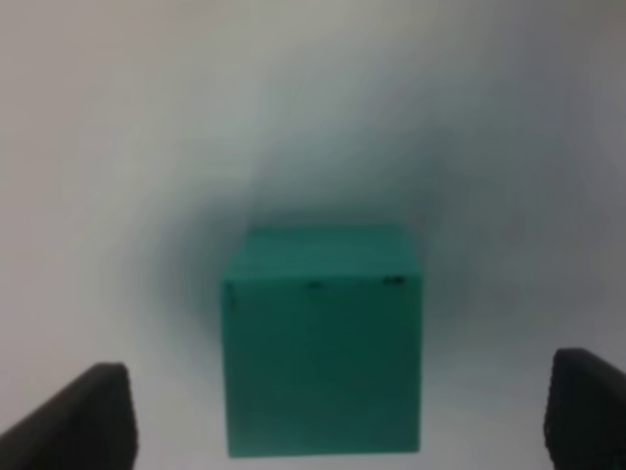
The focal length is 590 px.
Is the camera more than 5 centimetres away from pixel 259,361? yep
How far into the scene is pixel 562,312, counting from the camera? 15 centimetres or so.
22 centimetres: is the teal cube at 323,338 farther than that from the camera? nope
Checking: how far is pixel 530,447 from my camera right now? Its depth is about 16 centimetres.
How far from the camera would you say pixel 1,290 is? The camera is 15 centimetres from pixel 1,290.
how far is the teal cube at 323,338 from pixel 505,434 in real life About 7 centimetres, straight-line.
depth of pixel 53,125 I'd estimate 14 centimetres.
